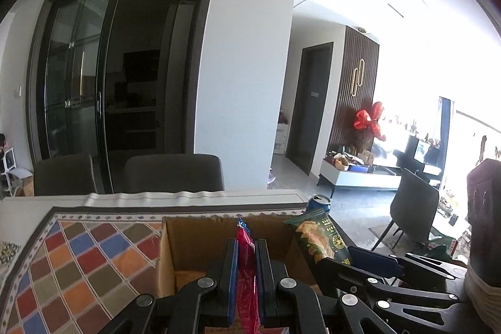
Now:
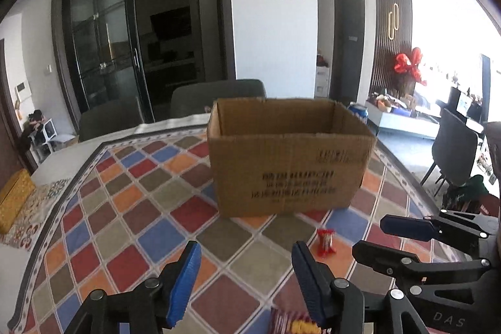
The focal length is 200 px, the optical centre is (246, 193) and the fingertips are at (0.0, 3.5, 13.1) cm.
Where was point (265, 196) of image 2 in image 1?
[219, 321]
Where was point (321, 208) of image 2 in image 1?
[276, 327]
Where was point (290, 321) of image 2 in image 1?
out of view
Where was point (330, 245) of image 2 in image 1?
out of view
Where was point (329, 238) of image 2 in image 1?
out of view
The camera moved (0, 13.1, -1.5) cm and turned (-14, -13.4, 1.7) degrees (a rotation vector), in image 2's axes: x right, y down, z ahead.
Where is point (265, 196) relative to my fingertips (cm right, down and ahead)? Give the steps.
Match in image 1: (219, 321)
Lens distortion: too large to triangulate
Depth by eye ~ 29.3 cm
Right of the camera = (x - centre x) * depth / focal length = (265 - 246) * 29.3 / 200 = 2.8 cm
Down from the camera = (y - centre y) * depth / focal length = (196 - 193) * 29.3 / 200 = 0.4 cm
From the fingertips = (right, down, depth) - fingertips = (2.8, 0.4, 29.3) - (0.0, 3.5, 13.1) = (2.8, -3.1, 16.2) cm
Is that point where the fingertips would close? no
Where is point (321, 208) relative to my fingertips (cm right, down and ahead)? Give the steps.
Match in image 1: (276, 327)
Lens distortion: too large to triangulate
Depth by eye ~ 32.1 cm
Right of the camera ~ 12.8 cm
Down from the camera ~ 2.5 cm
From the fingertips = (right, down, depth) - fingertips = (12.8, 2.5, 32.1) - (0.0, 3.5, 13.1) = (12.8, -1.0, 19.0) cm
Is that point where the fingertips would close? no
